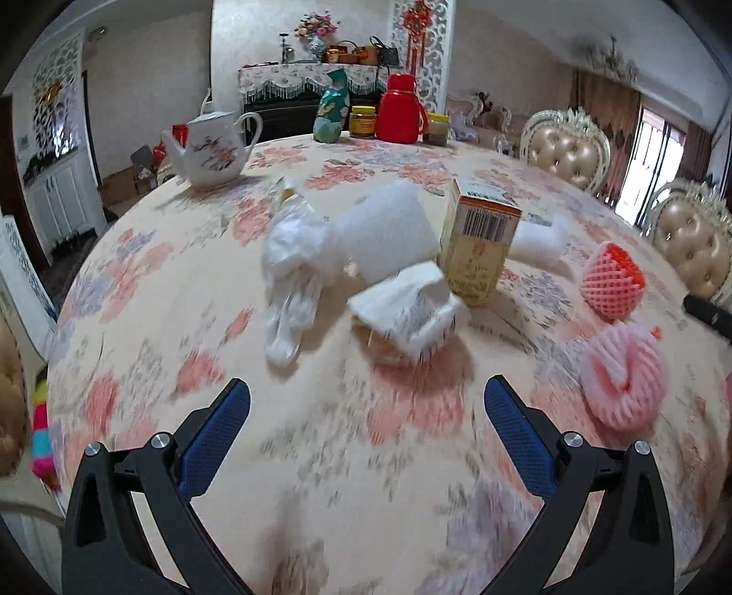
The camera is separated from the green bag at (331, 110) by 67.4 centimeters.
The picture puts the red thermos at (398, 110) at a depth of 71.9 centimeters.
The crumpled white paper wrapper at (407, 311) sits 17.4 centimeters from the camera.
The estimated depth of the floral tablecloth at (320, 458) from the camera is 14.1 centimeters.
Measured from the camera, the white teapot at (210, 151) is 38.2 centimeters away.
The distance from the camera to the surface at (336, 461) is 14.0 centimeters.
A string stretched from the green bag at (331, 110) to the yellow carton at (481, 243) would measure 71.9 centimeters.
In this image, the depth of the surface at (292, 331) is roughly 19.3 centimeters.
